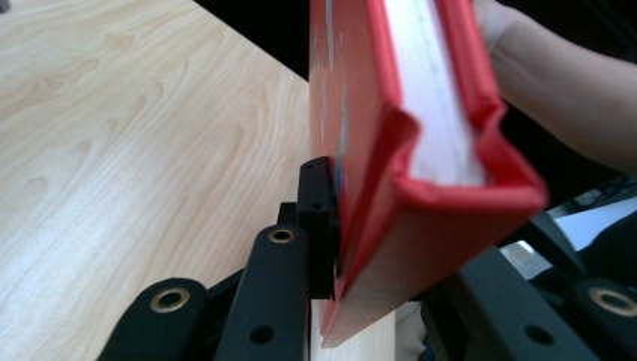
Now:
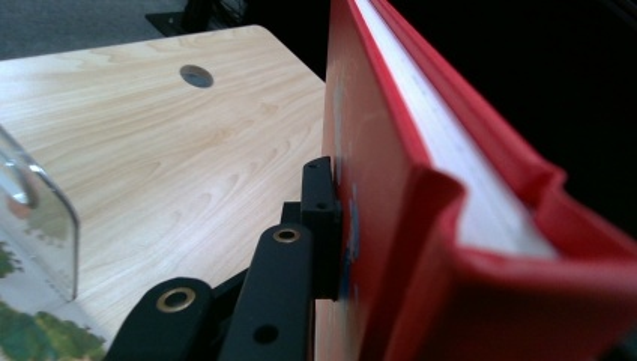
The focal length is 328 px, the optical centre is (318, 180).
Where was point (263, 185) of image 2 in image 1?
[134, 148]
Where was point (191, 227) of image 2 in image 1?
[20, 236]
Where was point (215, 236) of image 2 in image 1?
[70, 238]
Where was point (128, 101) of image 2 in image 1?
out of view
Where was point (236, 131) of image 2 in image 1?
[72, 78]
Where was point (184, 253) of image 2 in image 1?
[14, 279]
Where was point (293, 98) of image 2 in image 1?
[155, 24]
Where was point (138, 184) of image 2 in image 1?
out of view
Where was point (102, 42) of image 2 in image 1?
out of view
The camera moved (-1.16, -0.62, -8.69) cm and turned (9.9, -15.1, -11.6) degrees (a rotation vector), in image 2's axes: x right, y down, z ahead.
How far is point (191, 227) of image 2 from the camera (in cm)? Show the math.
In image 1: (20, 236)
Lens distortion: small
Without the rotation = (20, 236) rotated by (-9.9, 15.1, 11.6) degrees = (135, 236)
Shift in x = 135 - 191 = -56 px
Pixels from centre = 135 - 318 = -183 px
Depth = (focal length * move right - pixels from centre * move ahead) / shift = (328 * (-1.16) - (-183) * (-8.69)) / (-56) = (-380.48 - 1590.27) / (-56) = -1970.75 / (-56) = 35.2 cm
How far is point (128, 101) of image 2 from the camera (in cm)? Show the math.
In image 1: out of view, so can't triangulate
Estimated depth ~ 39.8 cm
